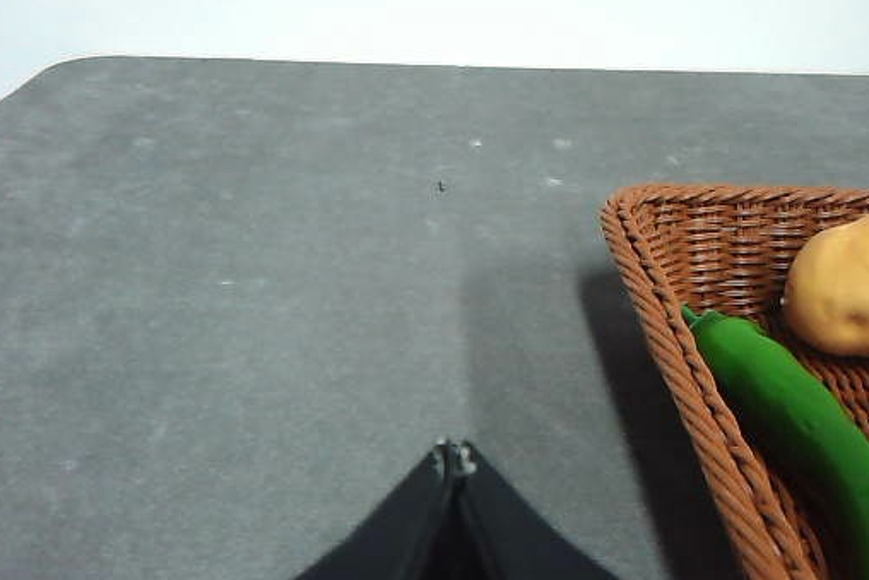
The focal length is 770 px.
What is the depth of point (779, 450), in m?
0.276
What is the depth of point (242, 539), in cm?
26.4
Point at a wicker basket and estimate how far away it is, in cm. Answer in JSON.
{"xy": [702, 245], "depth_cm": 37.3}
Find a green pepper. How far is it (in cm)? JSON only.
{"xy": [786, 408], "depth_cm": 27.4}
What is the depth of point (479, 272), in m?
0.420
